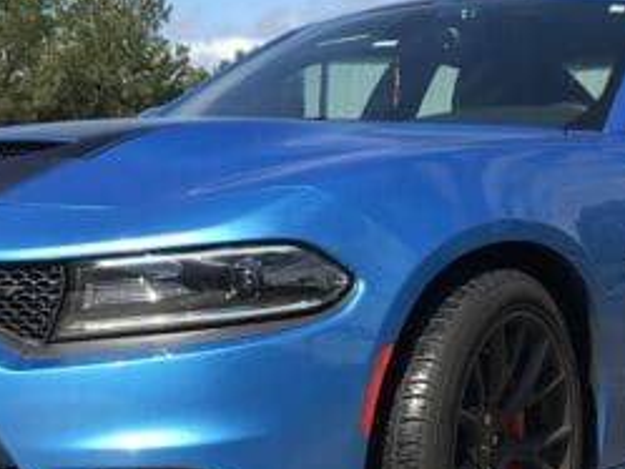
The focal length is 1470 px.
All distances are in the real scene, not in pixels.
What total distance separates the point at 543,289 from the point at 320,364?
2.37 feet

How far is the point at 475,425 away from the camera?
10.4ft

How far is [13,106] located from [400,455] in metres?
57.4

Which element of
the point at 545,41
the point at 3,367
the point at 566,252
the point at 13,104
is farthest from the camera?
the point at 13,104

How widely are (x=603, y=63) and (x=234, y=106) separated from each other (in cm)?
108

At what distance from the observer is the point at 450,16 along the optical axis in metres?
4.41

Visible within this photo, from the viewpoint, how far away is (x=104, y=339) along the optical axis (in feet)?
9.03

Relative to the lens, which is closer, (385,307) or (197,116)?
(385,307)

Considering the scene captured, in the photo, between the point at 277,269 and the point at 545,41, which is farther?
the point at 545,41

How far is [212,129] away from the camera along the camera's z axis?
3389mm

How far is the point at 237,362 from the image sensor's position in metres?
2.73

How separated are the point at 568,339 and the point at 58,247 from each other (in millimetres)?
1244

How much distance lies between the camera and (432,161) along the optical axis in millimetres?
3154

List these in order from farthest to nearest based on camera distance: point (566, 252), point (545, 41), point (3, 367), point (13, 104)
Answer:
point (13, 104) > point (545, 41) > point (566, 252) > point (3, 367)

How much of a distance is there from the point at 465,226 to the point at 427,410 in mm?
401

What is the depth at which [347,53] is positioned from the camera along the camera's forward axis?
4.46 meters

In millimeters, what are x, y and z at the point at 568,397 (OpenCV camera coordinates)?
(593, 377, 3368)

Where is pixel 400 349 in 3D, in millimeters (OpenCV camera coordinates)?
(181, 238, 3023)

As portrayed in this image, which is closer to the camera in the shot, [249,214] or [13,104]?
[249,214]

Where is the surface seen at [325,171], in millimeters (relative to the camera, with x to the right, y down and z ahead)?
(26, -126, 2990)

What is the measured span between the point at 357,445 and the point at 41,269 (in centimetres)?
70

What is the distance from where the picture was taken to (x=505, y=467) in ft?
10.6

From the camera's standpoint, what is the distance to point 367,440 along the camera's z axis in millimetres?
2905
